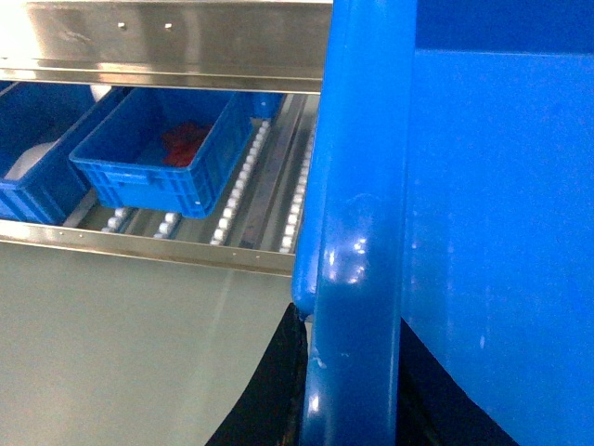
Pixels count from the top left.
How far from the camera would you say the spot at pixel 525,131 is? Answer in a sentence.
Measured from the camera, the spot at pixel 525,131 is 24.5cm away.

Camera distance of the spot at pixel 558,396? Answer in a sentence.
Seen from the camera, the spot at pixel 558,396 lies at a depth of 19.5cm.

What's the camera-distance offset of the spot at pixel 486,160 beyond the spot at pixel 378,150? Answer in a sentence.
Relative to the spot at pixel 378,150, the spot at pixel 486,160 is further back by 17.0cm.

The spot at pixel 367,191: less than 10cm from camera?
Yes.

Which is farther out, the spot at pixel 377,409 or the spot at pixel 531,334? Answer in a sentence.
Of the spot at pixel 377,409 and the spot at pixel 531,334, the one sitting further away is the spot at pixel 531,334.

